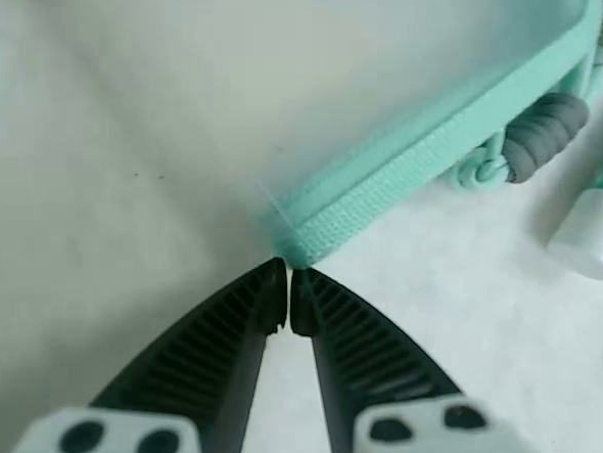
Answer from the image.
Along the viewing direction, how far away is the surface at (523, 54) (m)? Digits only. 0.153
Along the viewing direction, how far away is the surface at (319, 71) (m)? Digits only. 0.143
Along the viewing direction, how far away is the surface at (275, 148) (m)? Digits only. 0.142
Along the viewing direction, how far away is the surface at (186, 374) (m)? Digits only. 0.093
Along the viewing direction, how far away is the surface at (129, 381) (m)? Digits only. 0.090
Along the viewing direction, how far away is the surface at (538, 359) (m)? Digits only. 0.153
